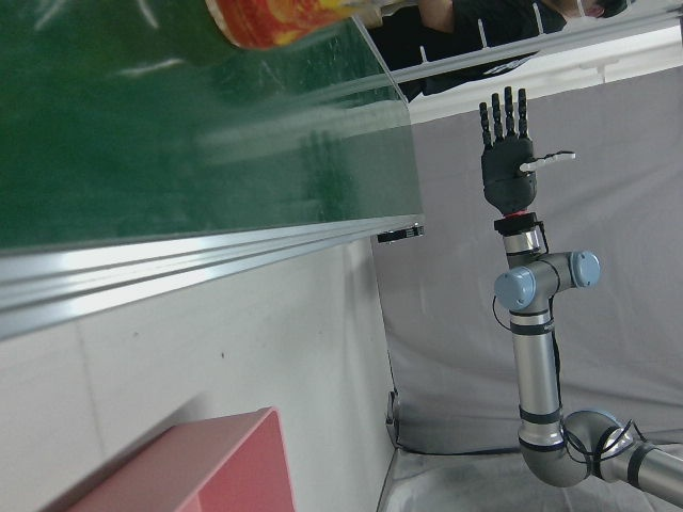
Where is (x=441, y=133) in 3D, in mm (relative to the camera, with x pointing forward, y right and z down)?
(1436, 286, -355)

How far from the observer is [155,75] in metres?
0.176

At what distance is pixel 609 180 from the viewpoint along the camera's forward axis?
133.2 cm

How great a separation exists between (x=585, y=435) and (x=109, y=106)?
1135 mm

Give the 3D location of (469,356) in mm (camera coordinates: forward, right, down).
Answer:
(1490, 381, 306)

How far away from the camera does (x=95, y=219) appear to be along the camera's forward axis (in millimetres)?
139

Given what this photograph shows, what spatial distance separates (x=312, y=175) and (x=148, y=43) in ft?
0.618

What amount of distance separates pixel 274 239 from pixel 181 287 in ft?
0.318

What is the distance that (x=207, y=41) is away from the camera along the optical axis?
0.221 m

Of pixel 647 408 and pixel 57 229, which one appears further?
pixel 647 408

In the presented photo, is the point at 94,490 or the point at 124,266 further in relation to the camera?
the point at 94,490

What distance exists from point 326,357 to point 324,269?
0.186 m

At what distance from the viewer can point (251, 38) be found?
0.842 feet

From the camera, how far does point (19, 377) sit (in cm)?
33.4

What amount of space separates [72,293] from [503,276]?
2.981 ft

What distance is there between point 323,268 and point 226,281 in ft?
1.364

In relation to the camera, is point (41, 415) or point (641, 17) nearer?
point (41, 415)

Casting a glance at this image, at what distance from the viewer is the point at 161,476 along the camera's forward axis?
1.227 ft

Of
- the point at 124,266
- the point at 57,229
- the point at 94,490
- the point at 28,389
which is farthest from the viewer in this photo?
the point at 94,490

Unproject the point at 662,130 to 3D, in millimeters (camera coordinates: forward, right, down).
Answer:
(1282, 834, -327)

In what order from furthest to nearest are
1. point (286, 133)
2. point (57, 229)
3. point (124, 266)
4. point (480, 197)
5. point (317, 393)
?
point (480, 197) → point (317, 393) → point (286, 133) → point (124, 266) → point (57, 229)

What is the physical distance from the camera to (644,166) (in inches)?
51.38

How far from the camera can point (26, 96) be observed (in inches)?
4.77
